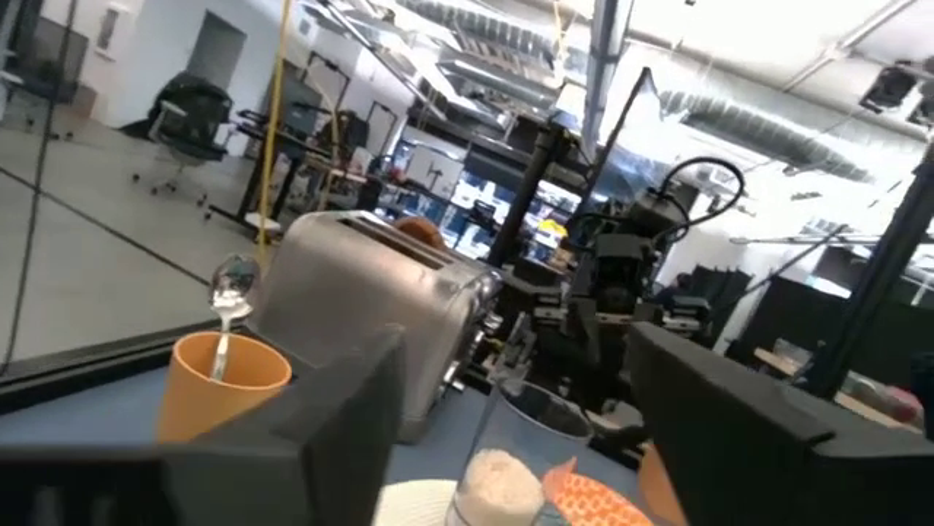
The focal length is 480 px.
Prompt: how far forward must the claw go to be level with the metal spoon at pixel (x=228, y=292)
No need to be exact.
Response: Roughly 24cm.

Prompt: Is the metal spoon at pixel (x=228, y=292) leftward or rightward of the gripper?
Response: Left.

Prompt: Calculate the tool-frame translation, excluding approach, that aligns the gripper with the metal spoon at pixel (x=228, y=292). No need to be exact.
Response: 20cm left; 9cm down.

